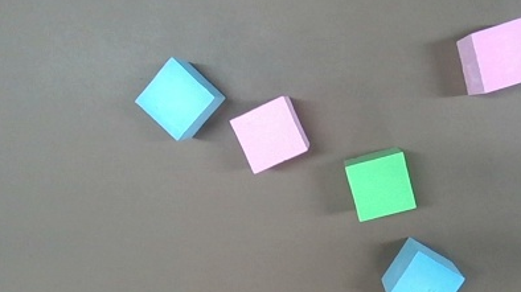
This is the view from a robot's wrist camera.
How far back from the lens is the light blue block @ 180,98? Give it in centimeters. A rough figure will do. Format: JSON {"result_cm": 52}
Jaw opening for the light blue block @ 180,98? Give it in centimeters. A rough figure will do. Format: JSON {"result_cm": 7}
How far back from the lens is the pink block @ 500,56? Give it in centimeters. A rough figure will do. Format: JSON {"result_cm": 50}
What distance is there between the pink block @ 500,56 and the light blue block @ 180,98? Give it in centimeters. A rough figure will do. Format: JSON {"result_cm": 32}
